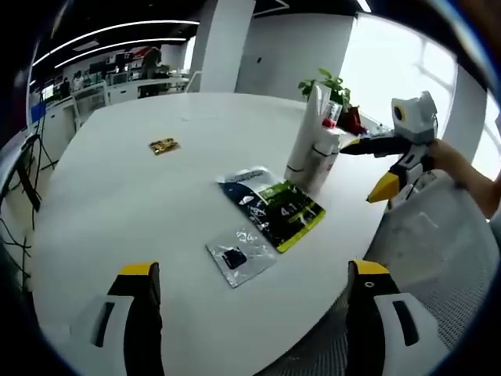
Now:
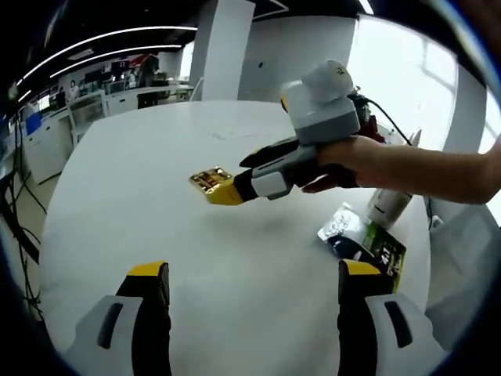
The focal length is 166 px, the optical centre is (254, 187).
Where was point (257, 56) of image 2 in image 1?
[256, 51]
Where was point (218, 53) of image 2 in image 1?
[216, 48]
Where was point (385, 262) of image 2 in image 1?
[284, 214]
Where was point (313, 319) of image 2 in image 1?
[179, 229]
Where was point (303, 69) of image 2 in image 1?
[302, 65]
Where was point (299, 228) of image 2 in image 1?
[205, 174]
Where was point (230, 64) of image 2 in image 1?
[228, 59]
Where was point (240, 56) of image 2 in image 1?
[239, 51]
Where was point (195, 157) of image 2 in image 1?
[159, 132]
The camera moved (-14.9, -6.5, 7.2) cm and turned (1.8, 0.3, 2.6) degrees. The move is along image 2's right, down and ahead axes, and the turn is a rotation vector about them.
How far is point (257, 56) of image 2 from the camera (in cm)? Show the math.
In image 1: (256, 51)
Lens distortion: too large to triangulate
Estimated depth ≈ 257.8 cm
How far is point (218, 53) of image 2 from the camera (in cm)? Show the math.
In image 1: (216, 48)
Lens distortion: too large to triangulate
Estimated depth ≈ 194.2 cm
